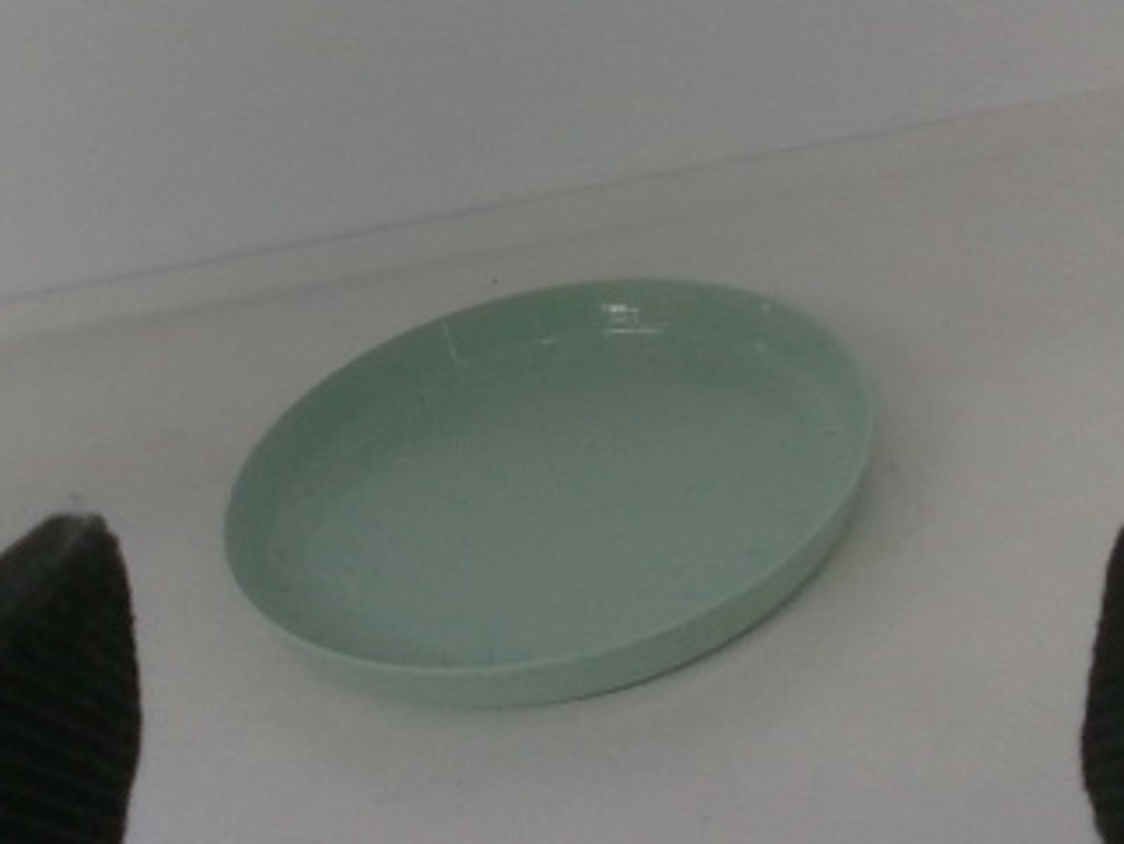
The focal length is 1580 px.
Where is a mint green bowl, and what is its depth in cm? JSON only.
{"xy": [547, 495], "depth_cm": 45.1}
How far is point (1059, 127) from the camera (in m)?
0.611
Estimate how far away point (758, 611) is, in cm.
38.0
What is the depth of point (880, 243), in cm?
55.6
